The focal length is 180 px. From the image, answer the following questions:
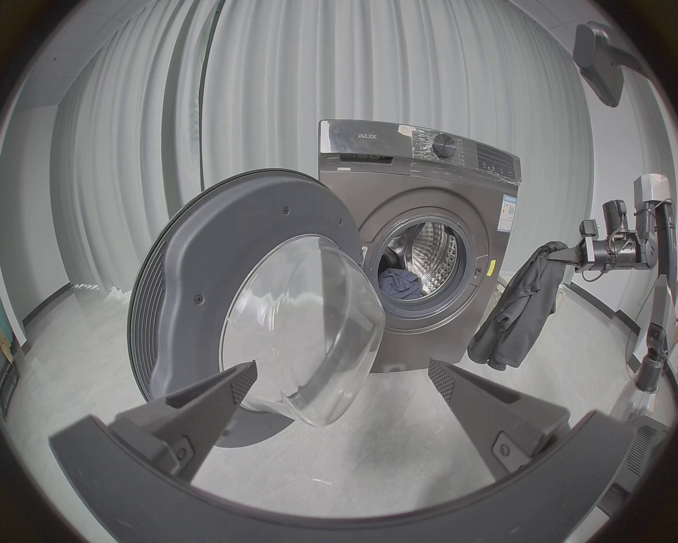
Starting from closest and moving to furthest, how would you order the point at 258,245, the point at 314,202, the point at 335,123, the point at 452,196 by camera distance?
the point at 258,245 → the point at 314,202 → the point at 335,123 → the point at 452,196

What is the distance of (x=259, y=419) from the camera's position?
218 millimetres

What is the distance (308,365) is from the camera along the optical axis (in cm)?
19.5

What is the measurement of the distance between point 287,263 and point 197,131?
1.195 m

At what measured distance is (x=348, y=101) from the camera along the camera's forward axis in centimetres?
71.4

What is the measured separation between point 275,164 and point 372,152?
0.725m

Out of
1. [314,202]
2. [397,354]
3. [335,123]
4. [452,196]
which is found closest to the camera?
[314,202]

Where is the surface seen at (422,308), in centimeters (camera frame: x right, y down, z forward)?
(27.7, 12.2, 56.9)

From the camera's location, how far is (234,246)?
0.503 feet

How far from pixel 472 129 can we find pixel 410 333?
1186 mm

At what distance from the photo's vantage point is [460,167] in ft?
1.200

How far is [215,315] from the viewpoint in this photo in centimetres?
14.8

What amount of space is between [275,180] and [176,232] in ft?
0.363

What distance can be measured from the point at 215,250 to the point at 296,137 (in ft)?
3.161

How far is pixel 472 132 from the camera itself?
2.497 feet

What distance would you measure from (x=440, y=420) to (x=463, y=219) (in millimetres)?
665

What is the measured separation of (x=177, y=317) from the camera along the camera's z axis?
4.54 inches

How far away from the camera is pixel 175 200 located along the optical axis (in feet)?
2.912

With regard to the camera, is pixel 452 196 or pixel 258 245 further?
pixel 452 196

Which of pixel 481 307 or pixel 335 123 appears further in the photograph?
pixel 481 307

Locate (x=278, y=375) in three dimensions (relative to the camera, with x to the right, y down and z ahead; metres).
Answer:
(-0.065, 0.112, 0.175)

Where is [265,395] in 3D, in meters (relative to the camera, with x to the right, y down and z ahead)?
(-0.082, 0.138, 0.173)
